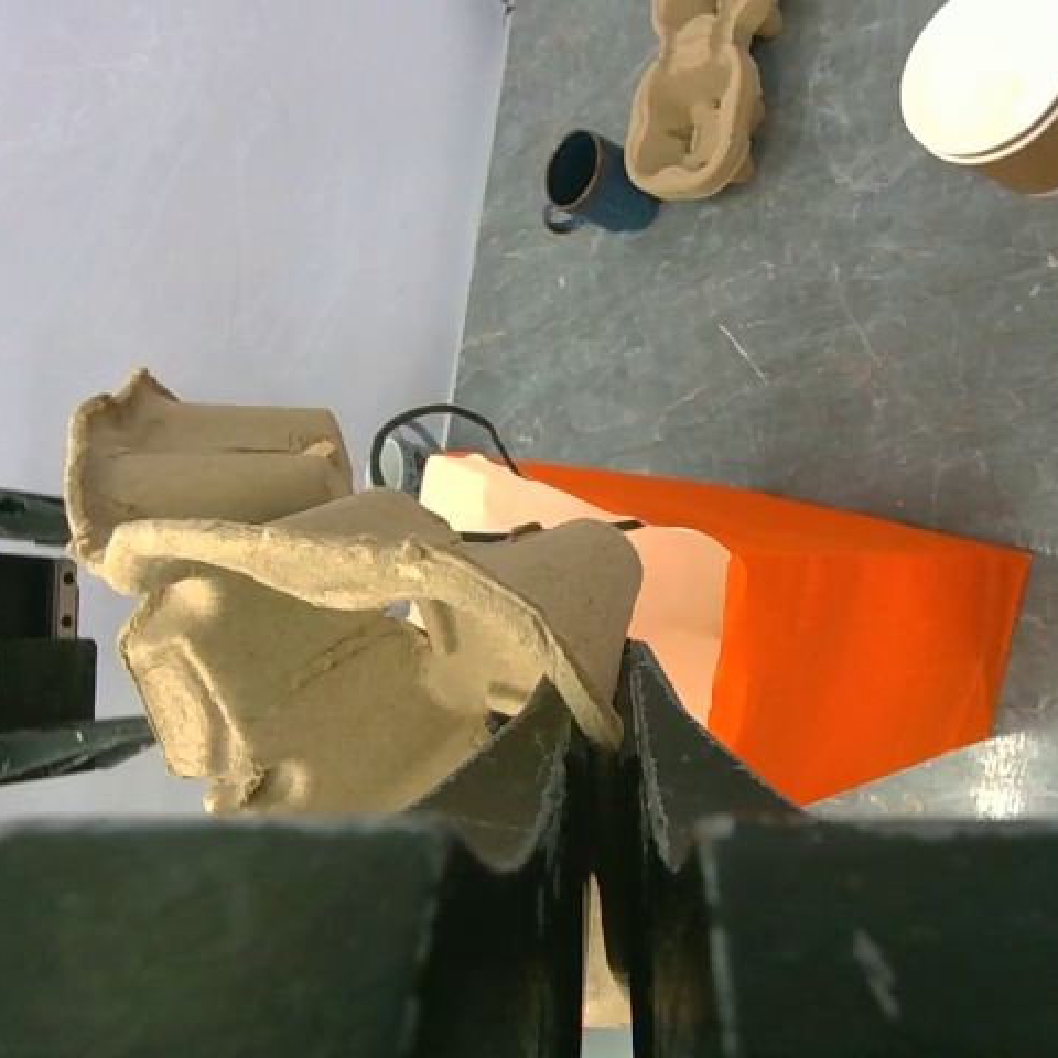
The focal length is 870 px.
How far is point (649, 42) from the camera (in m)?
0.741
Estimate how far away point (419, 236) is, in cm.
93.5
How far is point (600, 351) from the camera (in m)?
0.757
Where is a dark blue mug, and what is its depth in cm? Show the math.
Position in the image: (591, 188)
Edges: (600, 137), (600, 225)
Size in the image = 225 - 137 = 88 px
Real size ≈ 6.7 cm
Distance from the camera = focal length × real size / size in the image = 870 × 6.7 / 88 = 66.2 cm
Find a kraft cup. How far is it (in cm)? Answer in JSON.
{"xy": [1052, 155], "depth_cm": 44.2}
